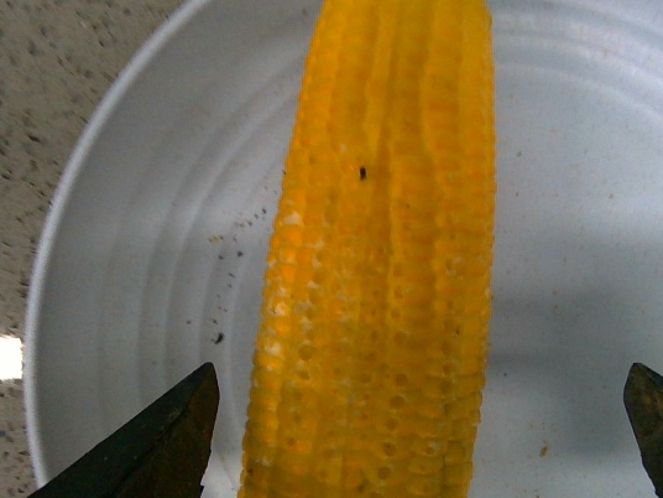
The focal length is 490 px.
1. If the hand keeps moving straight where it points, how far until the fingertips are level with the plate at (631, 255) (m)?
0.038
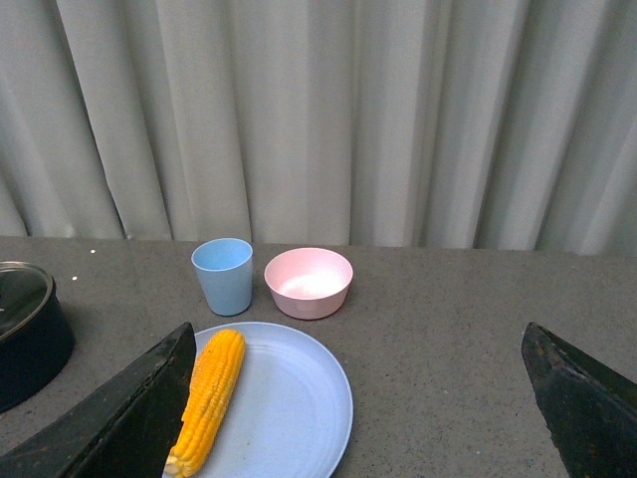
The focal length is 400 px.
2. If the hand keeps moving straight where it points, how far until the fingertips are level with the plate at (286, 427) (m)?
0.165
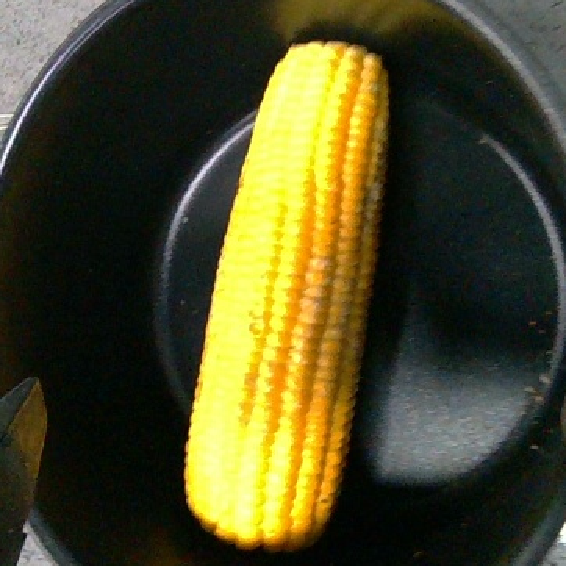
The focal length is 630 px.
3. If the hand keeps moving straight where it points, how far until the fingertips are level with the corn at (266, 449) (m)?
0.050
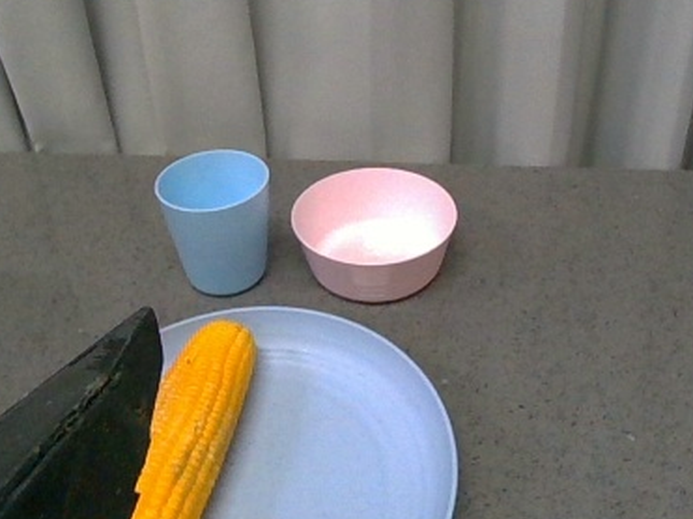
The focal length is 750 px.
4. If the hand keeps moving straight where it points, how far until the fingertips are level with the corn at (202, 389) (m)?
0.207
